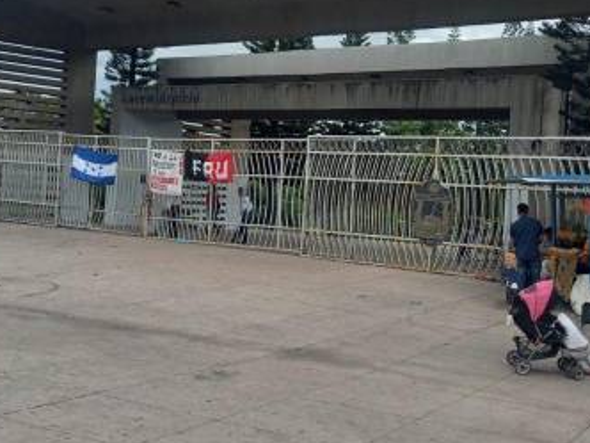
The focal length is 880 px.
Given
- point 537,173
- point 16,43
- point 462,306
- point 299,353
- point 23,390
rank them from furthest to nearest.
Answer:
point 16,43 > point 537,173 > point 462,306 > point 299,353 > point 23,390

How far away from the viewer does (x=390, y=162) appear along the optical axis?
1724 centimetres

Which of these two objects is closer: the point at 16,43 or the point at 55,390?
the point at 55,390

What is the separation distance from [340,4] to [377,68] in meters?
2.56

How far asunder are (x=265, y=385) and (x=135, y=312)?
3734mm

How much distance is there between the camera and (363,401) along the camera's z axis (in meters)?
7.24

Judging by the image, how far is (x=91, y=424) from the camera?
235 inches

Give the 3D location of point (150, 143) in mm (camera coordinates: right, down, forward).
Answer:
(-3502, -1890, 21159)

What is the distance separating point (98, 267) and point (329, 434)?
9.52 m

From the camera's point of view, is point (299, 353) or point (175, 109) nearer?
point (299, 353)

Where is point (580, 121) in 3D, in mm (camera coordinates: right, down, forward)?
(7559, -2651, 23765)

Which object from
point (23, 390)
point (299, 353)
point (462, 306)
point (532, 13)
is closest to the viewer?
point (23, 390)

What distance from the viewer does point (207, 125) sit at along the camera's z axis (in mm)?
33544

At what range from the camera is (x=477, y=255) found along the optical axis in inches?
655

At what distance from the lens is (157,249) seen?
18.4 m

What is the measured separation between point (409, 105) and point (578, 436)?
1825 centimetres

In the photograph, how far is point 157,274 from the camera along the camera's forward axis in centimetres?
1439

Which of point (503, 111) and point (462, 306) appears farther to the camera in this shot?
point (503, 111)

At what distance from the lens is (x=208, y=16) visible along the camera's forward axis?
25824 mm

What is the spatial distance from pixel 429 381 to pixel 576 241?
23.6ft

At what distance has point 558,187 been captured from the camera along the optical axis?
46.6ft

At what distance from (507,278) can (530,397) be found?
5985 mm

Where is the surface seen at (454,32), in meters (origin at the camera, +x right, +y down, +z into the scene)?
(10.77, -12.79, 60.09)
